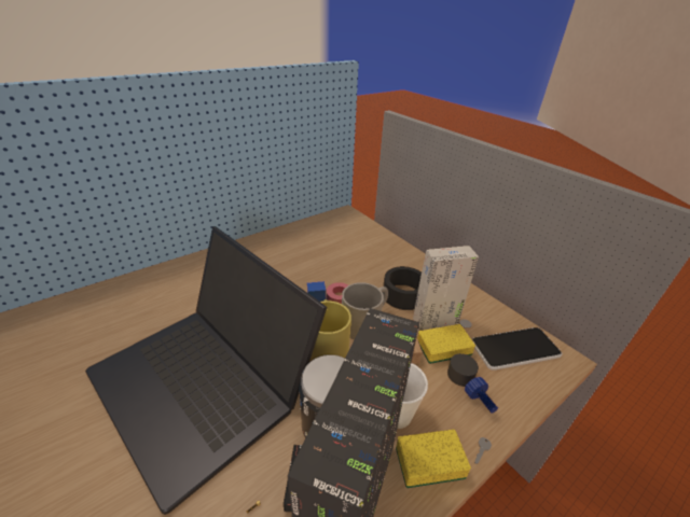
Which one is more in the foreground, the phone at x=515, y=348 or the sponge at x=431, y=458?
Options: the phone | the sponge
the sponge
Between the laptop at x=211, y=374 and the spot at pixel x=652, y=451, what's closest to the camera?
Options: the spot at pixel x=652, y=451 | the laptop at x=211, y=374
the laptop at x=211, y=374
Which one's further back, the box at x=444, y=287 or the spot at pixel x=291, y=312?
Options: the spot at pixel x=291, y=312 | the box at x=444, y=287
the box at x=444, y=287
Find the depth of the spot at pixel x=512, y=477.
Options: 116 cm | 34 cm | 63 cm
116 cm
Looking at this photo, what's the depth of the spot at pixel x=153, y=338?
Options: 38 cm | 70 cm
70 cm
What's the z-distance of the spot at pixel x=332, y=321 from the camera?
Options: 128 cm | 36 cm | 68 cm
68 cm
